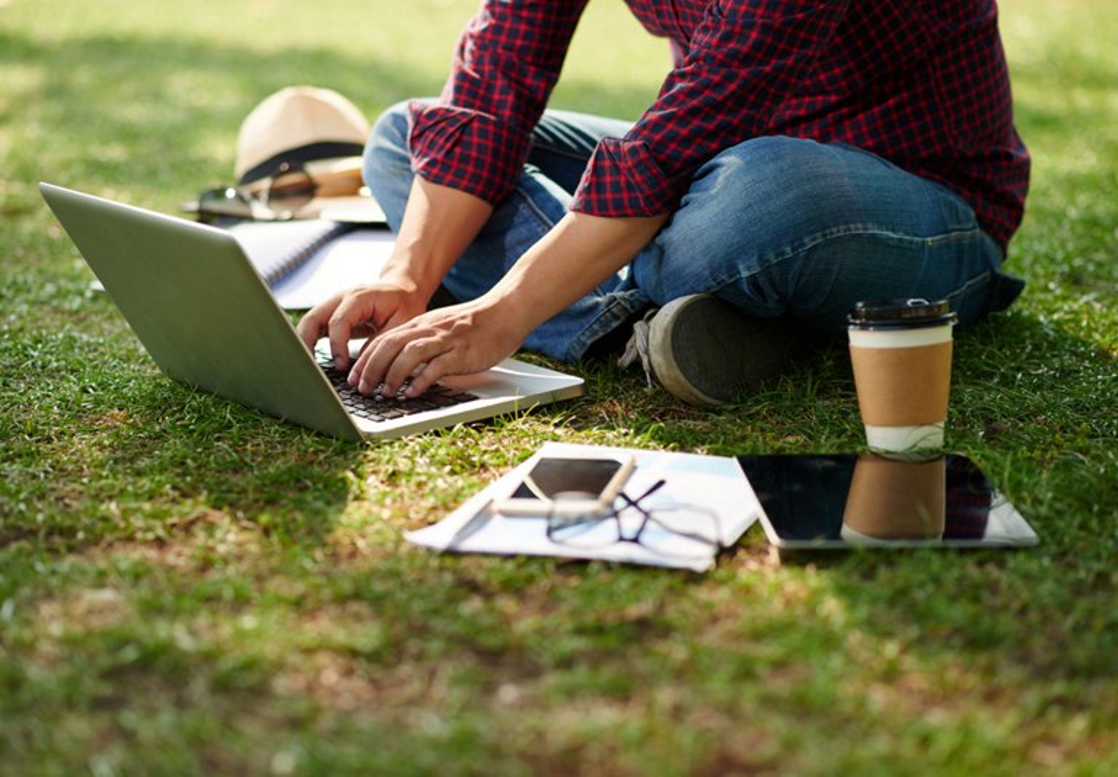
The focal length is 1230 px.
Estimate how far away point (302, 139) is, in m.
3.391
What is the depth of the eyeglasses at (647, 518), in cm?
146.1
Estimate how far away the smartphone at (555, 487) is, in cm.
154.7
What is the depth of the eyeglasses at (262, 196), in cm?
316.2
